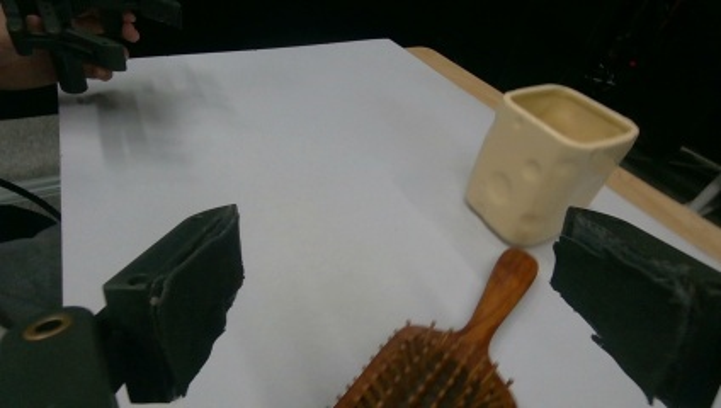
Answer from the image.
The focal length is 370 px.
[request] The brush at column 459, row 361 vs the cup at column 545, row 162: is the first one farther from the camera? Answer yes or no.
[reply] no
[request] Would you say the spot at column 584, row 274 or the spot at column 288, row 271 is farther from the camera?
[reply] the spot at column 288, row 271
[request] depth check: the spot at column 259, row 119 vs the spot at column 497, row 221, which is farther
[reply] the spot at column 259, row 119
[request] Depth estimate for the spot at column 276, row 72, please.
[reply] 52.0 centimetres
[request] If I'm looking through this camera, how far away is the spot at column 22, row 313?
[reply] 28.1 centimetres
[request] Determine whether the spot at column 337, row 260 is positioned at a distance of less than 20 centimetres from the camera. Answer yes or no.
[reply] no
